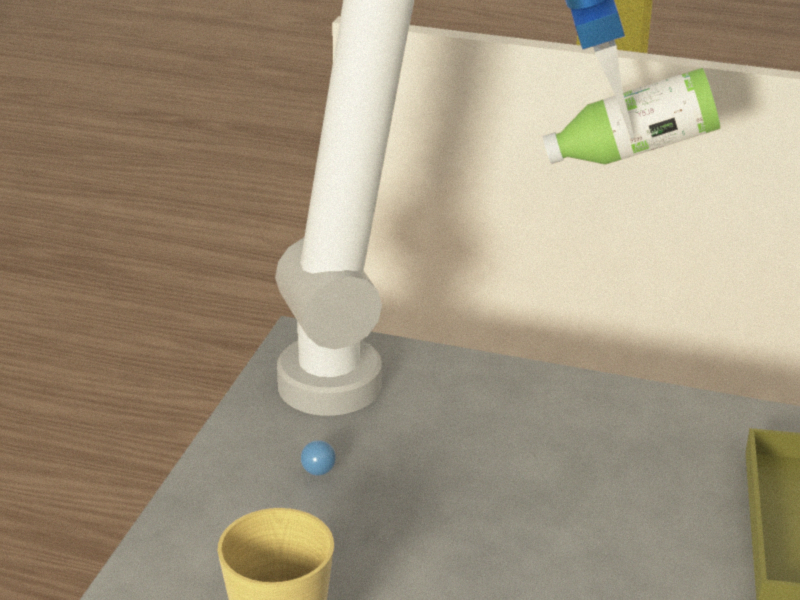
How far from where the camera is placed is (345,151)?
1351 mm

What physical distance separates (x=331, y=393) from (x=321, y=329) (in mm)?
72

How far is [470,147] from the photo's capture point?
5.572 ft

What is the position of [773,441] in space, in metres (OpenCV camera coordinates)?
(0.354, 0.134, 1.408)

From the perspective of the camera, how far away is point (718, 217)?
5.414 feet

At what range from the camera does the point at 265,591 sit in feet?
3.62

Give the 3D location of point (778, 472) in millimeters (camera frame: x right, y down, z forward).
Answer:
(355, 162, 1395)

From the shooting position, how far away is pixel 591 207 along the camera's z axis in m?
1.69

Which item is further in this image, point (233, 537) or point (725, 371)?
point (725, 371)

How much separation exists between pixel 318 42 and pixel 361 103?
2898mm

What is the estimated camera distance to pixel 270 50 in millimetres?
4116

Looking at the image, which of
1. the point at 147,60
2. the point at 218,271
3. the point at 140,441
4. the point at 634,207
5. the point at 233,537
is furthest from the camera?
the point at 147,60

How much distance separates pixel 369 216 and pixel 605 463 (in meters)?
0.32

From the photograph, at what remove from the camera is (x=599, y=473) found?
4.582 ft

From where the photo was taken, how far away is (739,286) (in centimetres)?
168.5

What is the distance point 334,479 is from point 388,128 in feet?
1.08

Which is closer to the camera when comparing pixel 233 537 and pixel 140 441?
pixel 233 537
